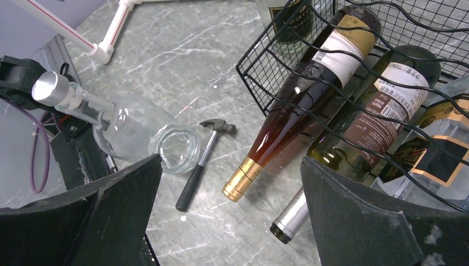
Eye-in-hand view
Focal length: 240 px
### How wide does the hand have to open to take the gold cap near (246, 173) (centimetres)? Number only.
2.7

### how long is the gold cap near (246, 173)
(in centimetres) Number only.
6.1

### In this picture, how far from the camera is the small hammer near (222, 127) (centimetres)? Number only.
41.4

